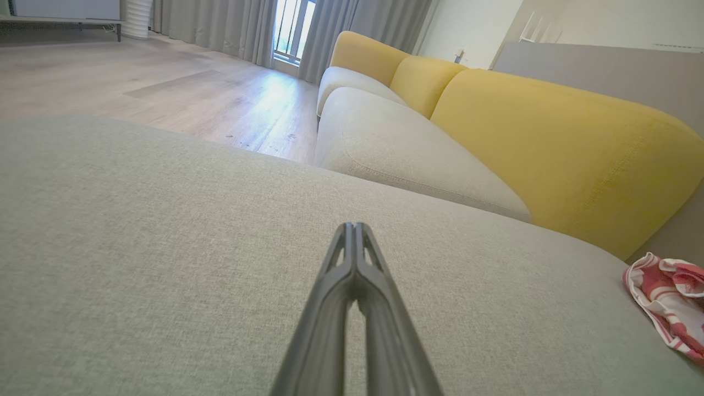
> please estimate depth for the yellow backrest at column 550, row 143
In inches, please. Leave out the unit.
30.4
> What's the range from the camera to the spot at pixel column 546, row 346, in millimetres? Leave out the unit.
220
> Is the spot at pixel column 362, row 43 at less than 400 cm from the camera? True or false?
true
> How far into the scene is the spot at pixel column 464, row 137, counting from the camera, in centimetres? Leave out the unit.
121.3
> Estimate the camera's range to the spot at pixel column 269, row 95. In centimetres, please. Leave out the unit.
214.7
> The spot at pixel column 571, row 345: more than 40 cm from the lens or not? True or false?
false
